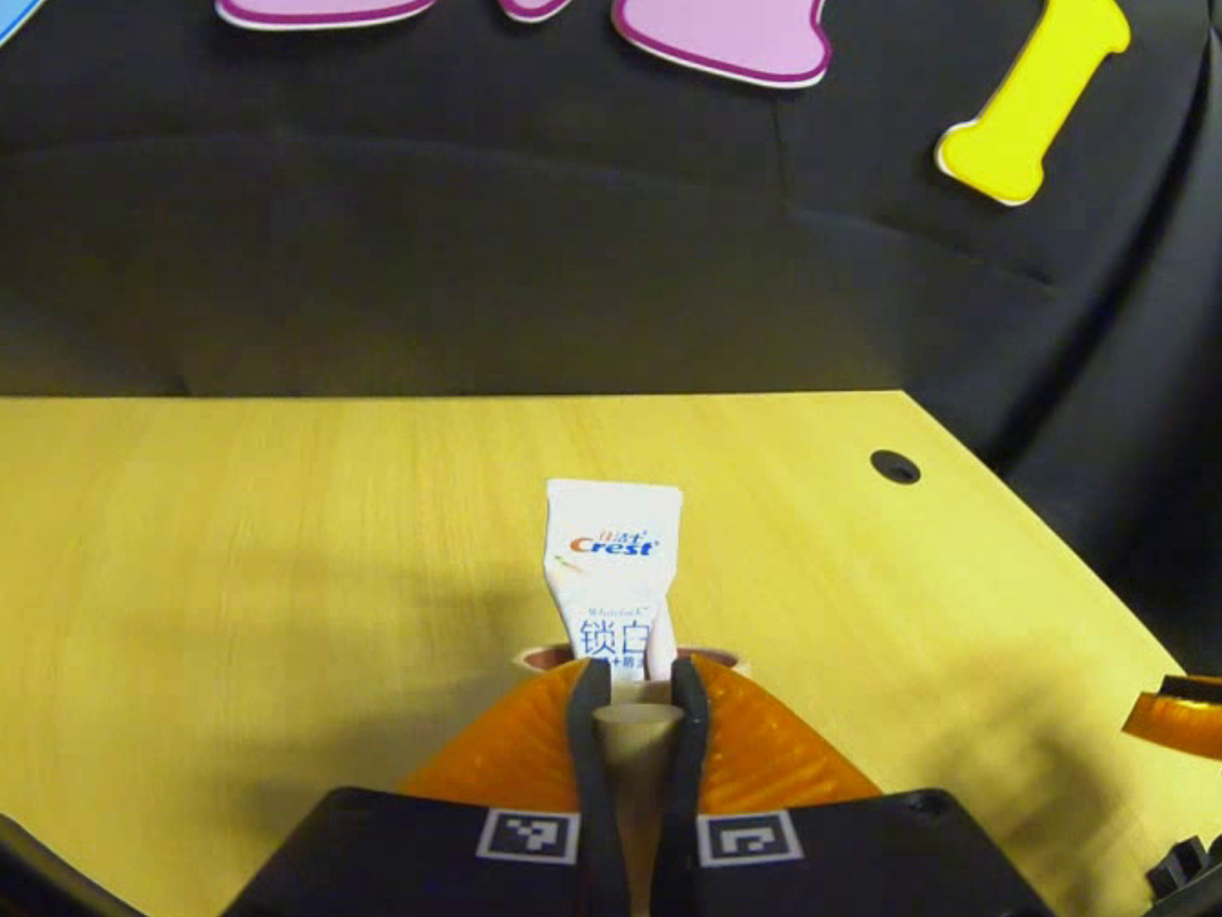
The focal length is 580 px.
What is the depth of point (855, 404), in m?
0.631
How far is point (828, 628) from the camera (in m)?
0.353
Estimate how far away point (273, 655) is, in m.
0.246
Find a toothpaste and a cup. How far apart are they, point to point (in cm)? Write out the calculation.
Toothpaste: at (613, 594), depth ≈ 15.3 cm
Cup: at (637, 723), depth ≈ 10.3 cm
Offset across the image ≈ 1.7 cm
Depth offset = 15.3 − 10.3 = 5.0 cm
Total distance = √(offset across the image² + depth offset²) = √(1.7² + 5.0²) = 5.3 cm
